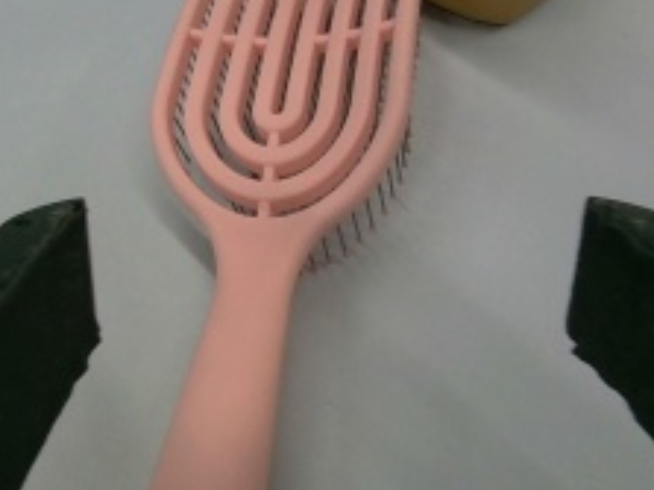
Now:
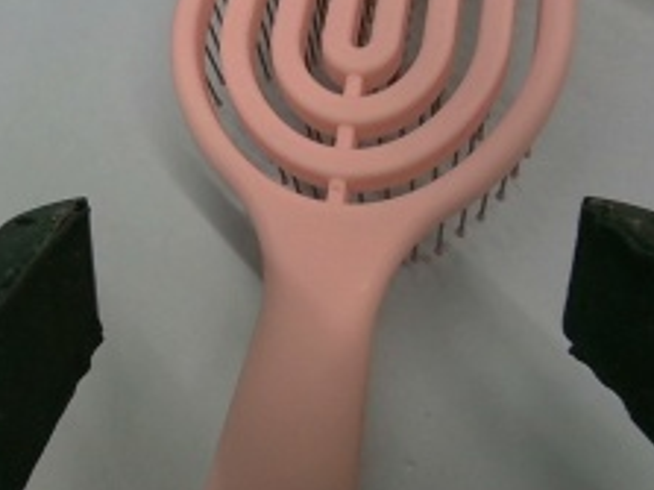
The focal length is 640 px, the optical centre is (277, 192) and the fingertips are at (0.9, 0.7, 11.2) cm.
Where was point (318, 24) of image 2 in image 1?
[249, 100]
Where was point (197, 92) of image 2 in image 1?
[169, 151]
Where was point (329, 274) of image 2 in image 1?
[257, 269]
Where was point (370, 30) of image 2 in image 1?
[284, 102]
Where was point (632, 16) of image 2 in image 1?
[488, 83]
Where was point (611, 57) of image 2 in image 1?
[473, 113]
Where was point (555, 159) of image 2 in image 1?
[433, 187]
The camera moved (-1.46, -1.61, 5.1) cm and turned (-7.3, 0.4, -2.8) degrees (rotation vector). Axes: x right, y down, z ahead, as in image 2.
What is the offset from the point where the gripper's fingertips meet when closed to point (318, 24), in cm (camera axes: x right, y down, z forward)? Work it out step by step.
In image 1: (249, 100)
Lens distortion: small
Corrected for the turn = (249, 100) rotated by (7.3, -0.4, 2.8) degrees = (250, 13)
Shift in x = 250 - 318 = -68 px
Pixels from centre = 250 - 277 = -27 px
Depth = (focal length × move right - pixels from centre × move ahead) / shift = (640 × (-1.46) - (-27) × 5.1) / (-68) = (-934.4 - (-137.7)) / (-68) = -796.7 / (-68) = 11.7 cm
Right of the camera = (x - centre x) × depth / focal length = (318 - 277) × 11.7 / 640 = 0.7 cm
Down from the camera = (y - centre y) × depth / focal length = (24 - 192) × 11.7 / 640 = -3.1 cm
Offset = (right, down, depth) - fingertips = (0.7, -3.1, 11.7) - (0.9, 0.7, 11.2) = (-0.2, -3.8, 0.5) cm
Would the fingertips close on that exact spot? no
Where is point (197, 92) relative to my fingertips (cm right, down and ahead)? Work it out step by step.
In image 1: (169, 151)
Lens distortion: small
Corrected for the turn = (169, 151) rotated by (7.3, -0.4, 2.8) degrees = (167, 62)
Shift in x = 167 - 197 = -30 px
Pixels from centre = 167 - 277 = -110 px
Depth = (focal length × move right - pixels from centre × move ahead) / shift = (640 × (-1.46) - (-110) × 5.1) / (-30) = (-934.4 - (-561)) / (-30) = -373.4 / (-30) = 12.4 cm
Right of the camera = (x - centre x) × depth / focal length = (197 - 277) × 12.4 / 640 = -1.6 cm
Down from the camera = (y - centre y) × depth / focal length = (92 - 192) × 12.4 / 640 = -1.9 cm
Offset = (right, down, depth) - fingertips = (-1.6, -1.9, 12.4) - (0.9, 0.7, 11.2) = (-2.5, -2.6, 1.2) cm
Would the fingertips close on that exact spot? no
